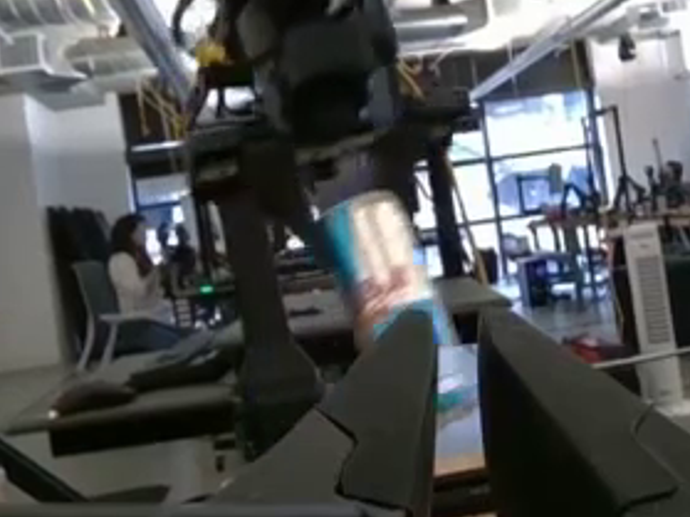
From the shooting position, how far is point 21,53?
4.973 m

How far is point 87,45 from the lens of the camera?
5106 mm

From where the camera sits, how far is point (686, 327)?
4.031 meters

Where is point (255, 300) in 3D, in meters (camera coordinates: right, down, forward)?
(-0.084, 0.039, 0.781)

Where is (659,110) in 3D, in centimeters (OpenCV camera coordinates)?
(217.1, -102.4, 535.1)

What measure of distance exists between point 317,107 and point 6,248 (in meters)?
5.367

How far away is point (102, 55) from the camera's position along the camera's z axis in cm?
520.6

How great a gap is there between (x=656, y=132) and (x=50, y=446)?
4.996m

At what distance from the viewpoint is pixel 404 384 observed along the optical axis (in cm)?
8.1

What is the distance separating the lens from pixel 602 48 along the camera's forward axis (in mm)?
5406

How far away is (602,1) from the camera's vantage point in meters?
5.058

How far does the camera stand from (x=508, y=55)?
545.4 cm

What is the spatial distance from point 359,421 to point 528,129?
555.1 centimetres

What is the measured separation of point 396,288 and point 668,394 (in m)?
3.525

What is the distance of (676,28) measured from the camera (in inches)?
210.81

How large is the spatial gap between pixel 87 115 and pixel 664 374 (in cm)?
399.5

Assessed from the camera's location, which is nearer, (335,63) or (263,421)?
(335,63)

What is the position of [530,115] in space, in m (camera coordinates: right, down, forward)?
(1.283, -0.992, 5.412)

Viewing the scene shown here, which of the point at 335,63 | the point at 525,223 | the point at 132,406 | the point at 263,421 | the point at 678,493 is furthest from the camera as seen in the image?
the point at 525,223

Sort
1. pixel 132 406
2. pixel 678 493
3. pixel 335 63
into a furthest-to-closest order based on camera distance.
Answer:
pixel 132 406
pixel 335 63
pixel 678 493

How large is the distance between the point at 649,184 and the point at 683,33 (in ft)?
3.737

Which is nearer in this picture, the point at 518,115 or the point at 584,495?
the point at 584,495

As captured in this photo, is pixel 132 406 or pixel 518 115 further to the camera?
pixel 518 115
